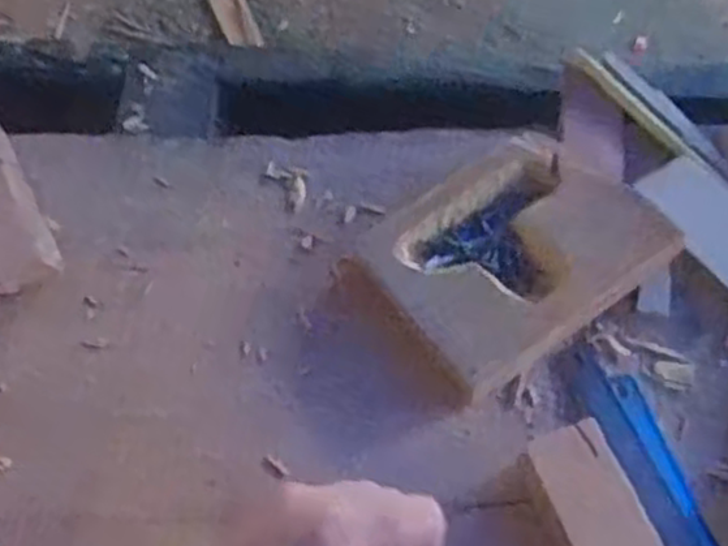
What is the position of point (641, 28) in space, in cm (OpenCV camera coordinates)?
(47.5, -41.9, 157.6)

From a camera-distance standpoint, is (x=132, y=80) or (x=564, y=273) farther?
(x=132, y=80)

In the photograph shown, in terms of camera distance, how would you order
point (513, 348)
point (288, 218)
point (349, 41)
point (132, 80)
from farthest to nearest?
point (349, 41) > point (132, 80) > point (288, 218) > point (513, 348)

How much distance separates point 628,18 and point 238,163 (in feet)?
4.055

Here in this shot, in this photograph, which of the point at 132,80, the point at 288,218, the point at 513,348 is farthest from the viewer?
the point at 132,80

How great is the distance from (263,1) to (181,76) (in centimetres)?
104.2

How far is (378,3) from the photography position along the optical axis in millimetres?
1600

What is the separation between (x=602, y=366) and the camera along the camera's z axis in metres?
0.479

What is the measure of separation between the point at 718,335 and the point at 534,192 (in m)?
0.123

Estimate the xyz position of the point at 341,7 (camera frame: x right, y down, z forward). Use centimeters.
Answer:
(-3.7, -45.2, 158.8)

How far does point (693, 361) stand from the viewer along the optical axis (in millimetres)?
477

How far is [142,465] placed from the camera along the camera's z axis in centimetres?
46.2

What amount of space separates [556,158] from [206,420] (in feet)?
0.771

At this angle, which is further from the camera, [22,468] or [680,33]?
[680,33]

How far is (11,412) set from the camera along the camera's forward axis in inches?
18.63

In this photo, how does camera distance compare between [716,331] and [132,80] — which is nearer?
[716,331]

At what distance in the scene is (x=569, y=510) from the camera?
41.1 centimetres

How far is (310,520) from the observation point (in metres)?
0.336

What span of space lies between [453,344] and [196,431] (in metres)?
0.136

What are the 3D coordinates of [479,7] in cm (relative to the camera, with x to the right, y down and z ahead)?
(20.1, -46.1, 161.1)

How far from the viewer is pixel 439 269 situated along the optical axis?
48.9cm

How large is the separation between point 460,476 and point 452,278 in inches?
4.02

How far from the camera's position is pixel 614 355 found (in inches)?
18.94
